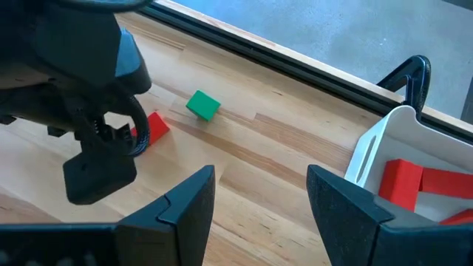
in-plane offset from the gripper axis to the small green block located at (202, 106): Left by 2.5 inches, down by 1.0 inches.
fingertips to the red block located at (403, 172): 10.5 inches.
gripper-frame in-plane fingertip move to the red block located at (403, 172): Right by 7.5 inches, down by 3.6 inches.
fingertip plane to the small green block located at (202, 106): 8.9 inches.
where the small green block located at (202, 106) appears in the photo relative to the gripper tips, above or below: Above.
